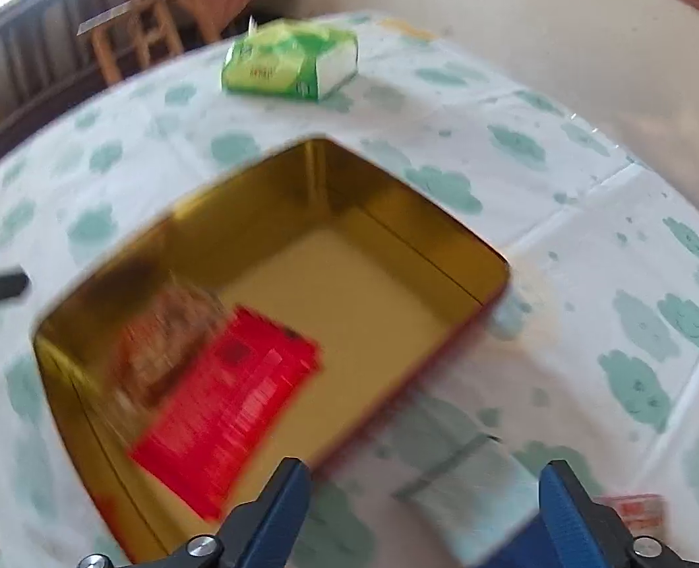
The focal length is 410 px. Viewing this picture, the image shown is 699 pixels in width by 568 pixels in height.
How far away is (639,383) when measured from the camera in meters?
0.211

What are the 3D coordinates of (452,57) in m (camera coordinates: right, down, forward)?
(0.128, -0.331, 0.504)

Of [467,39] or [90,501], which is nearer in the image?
[90,501]

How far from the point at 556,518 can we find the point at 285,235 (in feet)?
0.808

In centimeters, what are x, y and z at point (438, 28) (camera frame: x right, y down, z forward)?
(26.7, -95.5, 125.4)

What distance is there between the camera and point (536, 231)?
0.290 meters

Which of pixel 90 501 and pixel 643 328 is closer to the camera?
pixel 90 501

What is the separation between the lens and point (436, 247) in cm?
25.1

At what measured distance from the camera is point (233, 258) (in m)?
0.274

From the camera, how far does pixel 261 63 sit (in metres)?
0.393

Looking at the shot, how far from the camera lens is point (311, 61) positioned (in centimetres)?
37.0

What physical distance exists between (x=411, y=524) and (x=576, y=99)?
1.201 meters

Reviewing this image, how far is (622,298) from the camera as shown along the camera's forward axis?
0.830ft

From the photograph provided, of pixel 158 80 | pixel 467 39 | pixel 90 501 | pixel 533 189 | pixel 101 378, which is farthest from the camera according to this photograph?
pixel 467 39

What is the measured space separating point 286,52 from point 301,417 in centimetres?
36.6

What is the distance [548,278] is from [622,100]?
37.80 inches

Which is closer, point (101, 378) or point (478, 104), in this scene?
point (101, 378)

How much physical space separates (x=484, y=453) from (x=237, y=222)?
22.0 centimetres

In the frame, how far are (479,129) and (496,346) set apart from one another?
248mm

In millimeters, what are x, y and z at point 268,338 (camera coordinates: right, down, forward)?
(-45, 29, 221)

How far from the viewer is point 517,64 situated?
1.070 meters

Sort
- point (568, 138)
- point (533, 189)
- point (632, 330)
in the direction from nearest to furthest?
point (632, 330) → point (533, 189) → point (568, 138)

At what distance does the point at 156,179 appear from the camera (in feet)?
1.108
